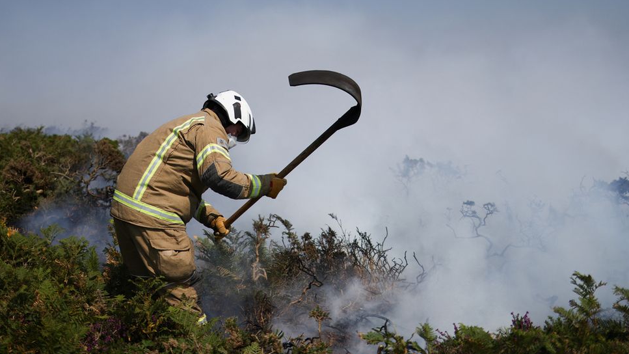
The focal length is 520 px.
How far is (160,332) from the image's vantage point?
13.1ft

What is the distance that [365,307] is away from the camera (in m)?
5.50

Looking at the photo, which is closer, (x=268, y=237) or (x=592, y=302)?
(x=592, y=302)

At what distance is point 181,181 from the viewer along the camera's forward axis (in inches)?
171

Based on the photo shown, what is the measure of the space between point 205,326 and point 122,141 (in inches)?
310

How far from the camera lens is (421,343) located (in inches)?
219

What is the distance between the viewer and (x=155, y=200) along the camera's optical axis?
4.27 metres

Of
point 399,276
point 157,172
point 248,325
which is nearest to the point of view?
point 157,172

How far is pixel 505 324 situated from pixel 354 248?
1755mm

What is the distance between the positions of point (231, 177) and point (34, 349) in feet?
5.82

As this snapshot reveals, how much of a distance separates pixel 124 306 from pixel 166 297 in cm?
44

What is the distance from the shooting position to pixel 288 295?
215 inches

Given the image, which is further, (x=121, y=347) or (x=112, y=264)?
(x=112, y=264)

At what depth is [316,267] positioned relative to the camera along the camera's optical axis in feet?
19.2

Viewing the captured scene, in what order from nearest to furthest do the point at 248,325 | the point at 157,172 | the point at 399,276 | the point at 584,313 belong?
1. the point at 584,313
2. the point at 157,172
3. the point at 248,325
4. the point at 399,276

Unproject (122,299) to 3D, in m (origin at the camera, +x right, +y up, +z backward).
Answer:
(-1.56, -1.00, -4.27)

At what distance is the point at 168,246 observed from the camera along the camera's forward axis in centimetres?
431

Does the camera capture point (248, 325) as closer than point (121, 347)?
No

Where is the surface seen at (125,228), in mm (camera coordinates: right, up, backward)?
(-1607, -439, -4442)

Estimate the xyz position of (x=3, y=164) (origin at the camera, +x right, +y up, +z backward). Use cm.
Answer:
(-459, 18, -772)

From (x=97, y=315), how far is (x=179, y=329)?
0.72m

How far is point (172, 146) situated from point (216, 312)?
212cm

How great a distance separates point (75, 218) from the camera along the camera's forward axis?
7825mm
